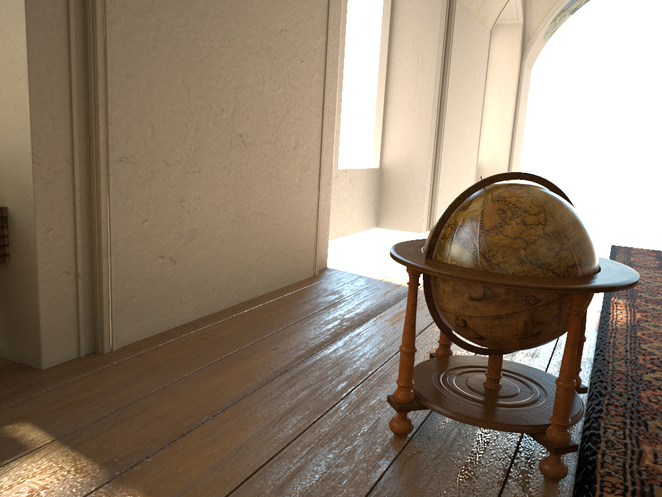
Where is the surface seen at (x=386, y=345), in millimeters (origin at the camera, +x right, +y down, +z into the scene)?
(442, 673, 4527)

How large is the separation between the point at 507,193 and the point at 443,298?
62 centimetres

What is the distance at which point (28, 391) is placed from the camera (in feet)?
11.1

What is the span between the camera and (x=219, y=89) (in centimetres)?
475

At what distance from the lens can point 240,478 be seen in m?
2.64

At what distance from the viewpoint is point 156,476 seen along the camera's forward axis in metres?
2.62

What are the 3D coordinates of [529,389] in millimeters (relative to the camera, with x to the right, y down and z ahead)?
(1121, 735, 3244)

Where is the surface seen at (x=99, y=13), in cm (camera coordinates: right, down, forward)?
(-145, -155, 361)

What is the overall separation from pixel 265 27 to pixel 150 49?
4.91 ft

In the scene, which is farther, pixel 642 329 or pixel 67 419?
pixel 642 329

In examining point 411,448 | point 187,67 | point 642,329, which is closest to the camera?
point 411,448

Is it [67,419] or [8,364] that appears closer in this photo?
[67,419]

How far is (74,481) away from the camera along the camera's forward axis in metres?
2.55

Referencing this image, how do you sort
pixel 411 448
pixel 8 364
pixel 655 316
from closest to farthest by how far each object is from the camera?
pixel 411 448 → pixel 8 364 → pixel 655 316

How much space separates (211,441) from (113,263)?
5.38 ft

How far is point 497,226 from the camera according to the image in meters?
2.74

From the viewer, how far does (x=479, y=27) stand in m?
11.9

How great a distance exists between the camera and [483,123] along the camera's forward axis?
686 inches

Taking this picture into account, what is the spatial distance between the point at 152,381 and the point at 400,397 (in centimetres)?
160

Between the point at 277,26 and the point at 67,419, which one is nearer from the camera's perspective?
the point at 67,419

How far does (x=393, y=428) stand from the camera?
308 centimetres

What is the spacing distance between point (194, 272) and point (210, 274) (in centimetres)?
22

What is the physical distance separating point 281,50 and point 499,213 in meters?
3.49
